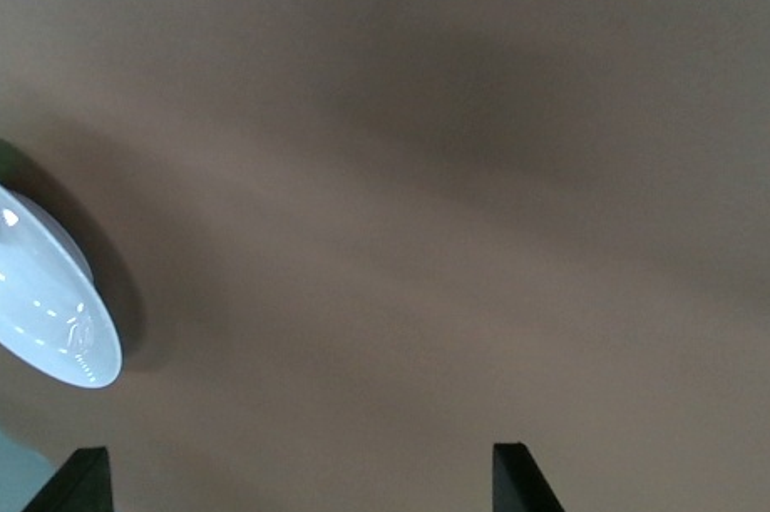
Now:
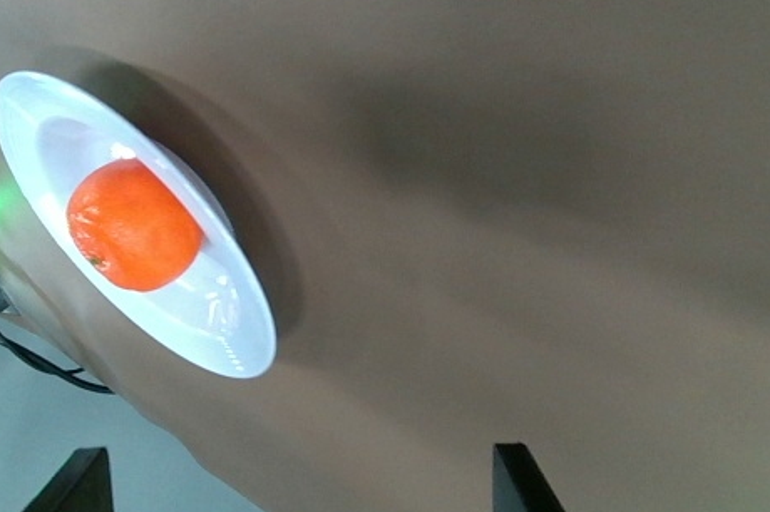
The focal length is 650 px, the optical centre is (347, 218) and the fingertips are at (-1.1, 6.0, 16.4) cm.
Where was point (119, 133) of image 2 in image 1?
out of view
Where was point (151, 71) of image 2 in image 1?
[22, 143]
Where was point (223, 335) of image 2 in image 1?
[80, 353]
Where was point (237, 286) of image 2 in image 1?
[90, 310]
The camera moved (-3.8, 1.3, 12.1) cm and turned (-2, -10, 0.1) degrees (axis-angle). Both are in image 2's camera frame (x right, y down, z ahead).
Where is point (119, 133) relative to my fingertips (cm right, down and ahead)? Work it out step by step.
Same point in image 1: out of view, so can't triangulate
Depth ~ 29.9 cm
Right of the camera = (x - centre x) * depth / focal length = (119 - 347) * 29.9 / 650 = -10.5 cm
Down from the camera = (y - centre y) * depth / focal length = (133 - 218) * 29.9 / 650 = -3.9 cm
From the fingertips = (right, down, depth) - fingertips = (-10.5, -3.9, 29.9) - (-1.1, 6.0, 16.4) = (-9.4, -9.9, 13.5) cm
Between the fingers? no
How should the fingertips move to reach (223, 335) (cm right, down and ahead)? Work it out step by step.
Same point in image 1: (80, 353)
Lens distortion: small, but the shift is too small to rely on once the turn is undone
Depth ~ 39.9 cm
Right of the camera = (x - centre x) * depth / focal length = (223 - 347) * 39.9 / 650 = -7.6 cm
Down from the camera = (y - centre y) * depth / focal length = (335 - 218) * 39.9 / 650 = 7.2 cm
From the fingertips = (right, down, depth) - fingertips = (-7.6, 7.2, 39.9) - (-1.1, 6.0, 16.4) = (-6.5, 1.2, 23.5) cm
Between the fingers? no
